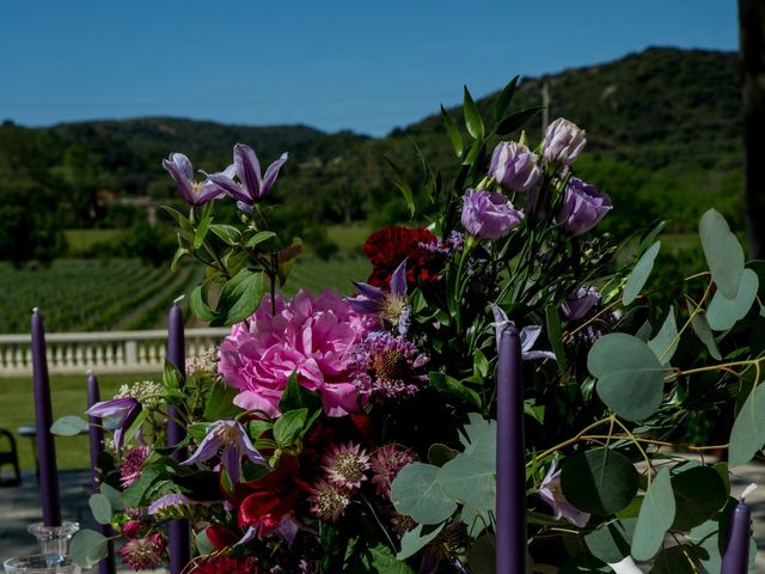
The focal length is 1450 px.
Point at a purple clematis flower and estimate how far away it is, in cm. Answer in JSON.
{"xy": [228, 446], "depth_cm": 119.2}
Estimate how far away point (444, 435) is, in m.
1.255
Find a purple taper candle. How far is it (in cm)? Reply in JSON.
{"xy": [46, 429], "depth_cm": 142.6}
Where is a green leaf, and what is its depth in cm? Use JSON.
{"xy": [654, 517], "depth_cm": 103.5}
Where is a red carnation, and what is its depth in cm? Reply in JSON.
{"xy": [401, 250], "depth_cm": 131.3}
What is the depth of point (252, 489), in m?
1.225
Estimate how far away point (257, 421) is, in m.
1.239
